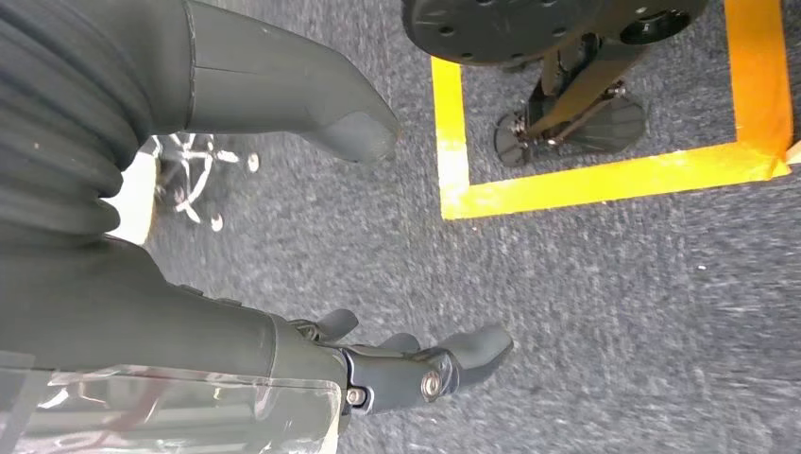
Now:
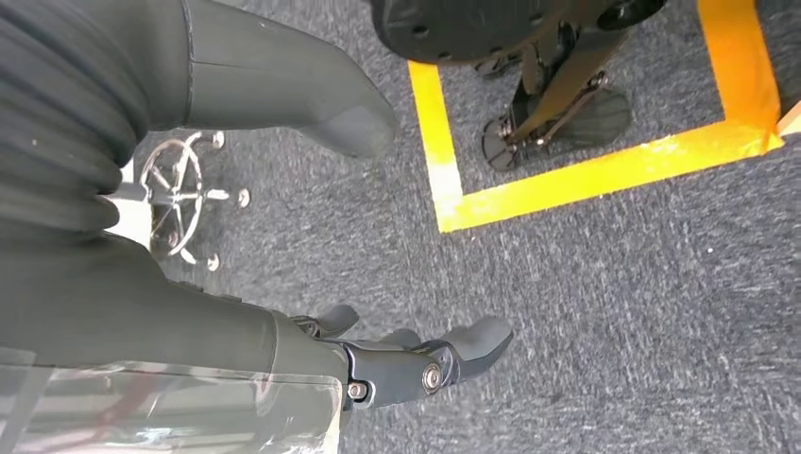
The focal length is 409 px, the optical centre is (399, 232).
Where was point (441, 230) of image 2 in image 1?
[444, 217]
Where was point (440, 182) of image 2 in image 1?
[448, 169]
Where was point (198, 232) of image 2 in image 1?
[205, 191]
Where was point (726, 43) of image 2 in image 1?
[749, 64]
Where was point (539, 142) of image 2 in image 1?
[551, 142]
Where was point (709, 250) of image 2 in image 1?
[701, 267]
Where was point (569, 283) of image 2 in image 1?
[561, 283]
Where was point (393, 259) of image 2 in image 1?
[393, 240]
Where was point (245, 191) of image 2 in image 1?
[254, 156]
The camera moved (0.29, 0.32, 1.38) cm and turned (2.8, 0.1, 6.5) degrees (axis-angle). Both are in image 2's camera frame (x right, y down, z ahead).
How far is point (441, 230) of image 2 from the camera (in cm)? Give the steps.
Same point in image 1: (444, 217)
Lens distortion: small
Corrected for the turn = (444, 217) rotated by (-2.8, -0.1, -6.5) degrees = (442, 232)
Disparity in y = 232 − 230 = 2 px, too small to triangulate
Depth ≈ 78.9 cm
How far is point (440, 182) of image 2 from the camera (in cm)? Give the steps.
Same point in image 1: (448, 169)
Lens distortion: small
Corrected for the turn = (448, 169) rotated by (-2.8, -0.1, -6.5) degrees = (441, 184)
Disparity in y = 184 − 182 = 2 px, too small to triangulate
Depth ≈ 79.6 cm
